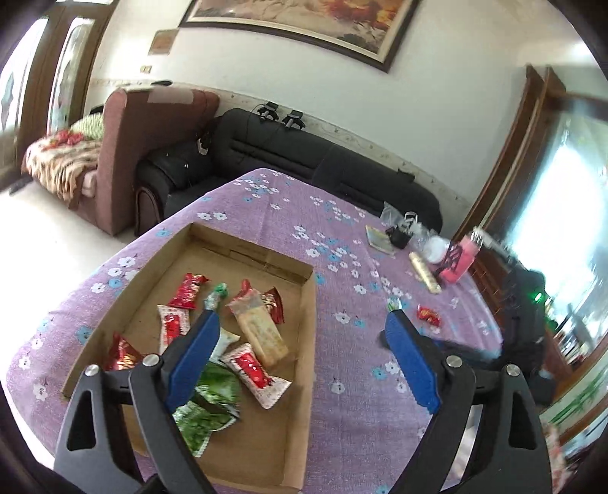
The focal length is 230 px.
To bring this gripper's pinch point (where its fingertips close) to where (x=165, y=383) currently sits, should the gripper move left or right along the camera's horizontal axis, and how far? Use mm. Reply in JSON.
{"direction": "left", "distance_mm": 45}

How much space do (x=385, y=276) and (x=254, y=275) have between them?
0.952 ft

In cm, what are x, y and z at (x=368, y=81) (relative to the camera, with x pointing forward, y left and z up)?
(131.3, -47.7, 121.8)

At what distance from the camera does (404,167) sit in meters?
1.593

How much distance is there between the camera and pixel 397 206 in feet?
4.962

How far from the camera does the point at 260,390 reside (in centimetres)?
18.4

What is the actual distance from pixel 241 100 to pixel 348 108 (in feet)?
2.657

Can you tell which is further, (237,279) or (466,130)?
(466,130)

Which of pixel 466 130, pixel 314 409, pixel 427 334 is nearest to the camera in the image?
pixel 314 409

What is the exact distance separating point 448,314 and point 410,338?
1.603ft

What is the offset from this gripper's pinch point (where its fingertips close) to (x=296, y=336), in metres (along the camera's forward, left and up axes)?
(0.142, 0.006, -0.070)

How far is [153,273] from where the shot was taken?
23.5cm

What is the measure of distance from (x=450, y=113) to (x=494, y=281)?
1.284 m

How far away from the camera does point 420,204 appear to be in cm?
151.8

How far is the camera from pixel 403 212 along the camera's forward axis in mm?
1518

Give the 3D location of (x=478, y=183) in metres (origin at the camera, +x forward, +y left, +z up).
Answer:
(1.537, -1.524, 0.577)

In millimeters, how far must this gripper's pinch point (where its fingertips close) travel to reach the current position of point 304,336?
142

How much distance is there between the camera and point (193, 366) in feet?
0.249

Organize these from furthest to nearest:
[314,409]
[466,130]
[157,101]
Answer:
[466,130], [157,101], [314,409]

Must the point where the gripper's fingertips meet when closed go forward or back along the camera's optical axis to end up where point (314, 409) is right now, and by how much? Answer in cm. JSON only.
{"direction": "forward", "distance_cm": 7.2}

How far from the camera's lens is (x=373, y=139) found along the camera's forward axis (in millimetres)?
1532

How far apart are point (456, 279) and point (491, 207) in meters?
1.194

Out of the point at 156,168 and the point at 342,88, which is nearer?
the point at 156,168

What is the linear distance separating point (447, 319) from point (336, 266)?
286 millimetres

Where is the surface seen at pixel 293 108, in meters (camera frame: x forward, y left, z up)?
(1.487, 0.061, 1.039)

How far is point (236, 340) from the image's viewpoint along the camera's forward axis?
0.734 feet

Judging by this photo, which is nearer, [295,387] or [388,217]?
[295,387]
